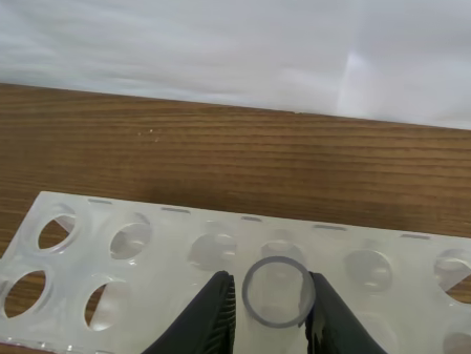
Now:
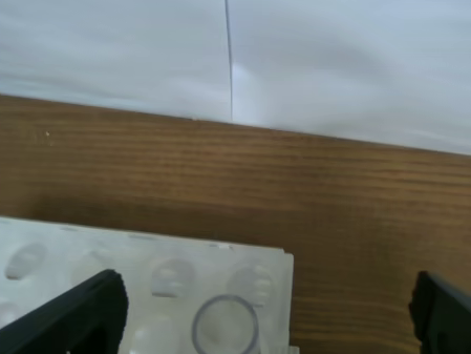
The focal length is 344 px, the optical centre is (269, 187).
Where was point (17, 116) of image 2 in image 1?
[119, 114]
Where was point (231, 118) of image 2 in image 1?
[336, 110]
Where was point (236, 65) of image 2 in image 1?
[352, 55]
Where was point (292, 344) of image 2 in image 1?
hidden
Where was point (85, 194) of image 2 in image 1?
[198, 190]
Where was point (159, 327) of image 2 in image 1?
[372, 321]
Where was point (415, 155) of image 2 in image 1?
out of view
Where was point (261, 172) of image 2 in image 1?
[375, 165]
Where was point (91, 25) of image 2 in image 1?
[207, 18]
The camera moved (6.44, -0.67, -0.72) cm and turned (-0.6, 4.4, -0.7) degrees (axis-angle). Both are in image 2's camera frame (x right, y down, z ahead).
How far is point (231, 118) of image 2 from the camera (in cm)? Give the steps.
Same point in image 1: (336, 110)
Lens distortion: small
Corrected for the turn = (336, 110) rotated by (0.6, -4.4, 0.7) degrees = (310, 108)
Shift in x = 310 - 231 = 79 px
Pixels from centre = 310 - 269 = 41 px
Depth = (focal length * move right - pixels from centre * move ahead) / shift = (344 * 6.44 - 41 * (-0.72)) / 79 = (2215.36 - (-29.52)) / 79 = 2244.88 / 79 = 28.4 cm
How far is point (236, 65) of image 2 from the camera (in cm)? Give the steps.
Same point in image 1: (352, 55)
Lens distortion: small
Corrected for the turn = (352, 55) rotated by (0.6, -4.4, 0.7) degrees = (326, 54)
Shift in x = 326 - 236 = 90 px
Pixels from centre = 326 - 269 = 57 px
Depth = (focal length * move right - pixels from centre * move ahead) / shift = (344 * 6.44 - 57 * (-0.72)) / 90 = (2215.36 - (-41.04)) / 90 = 2256.4 / 90 = 25.1 cm
